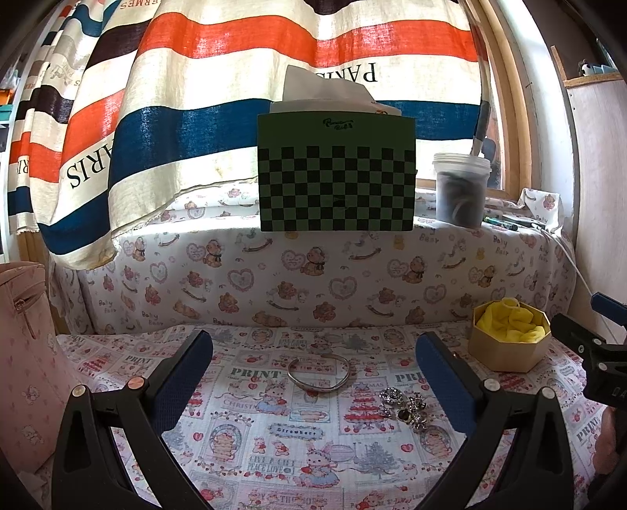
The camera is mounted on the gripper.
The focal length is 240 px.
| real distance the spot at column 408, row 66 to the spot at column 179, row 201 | 17 inches |
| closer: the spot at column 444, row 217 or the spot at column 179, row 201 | the spot at column 444, row 217 |
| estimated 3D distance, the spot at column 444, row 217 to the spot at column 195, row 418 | 16 inches |
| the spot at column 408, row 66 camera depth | 10 inches |
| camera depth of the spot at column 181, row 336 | 12 inches |
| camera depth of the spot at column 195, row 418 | 7 inches |
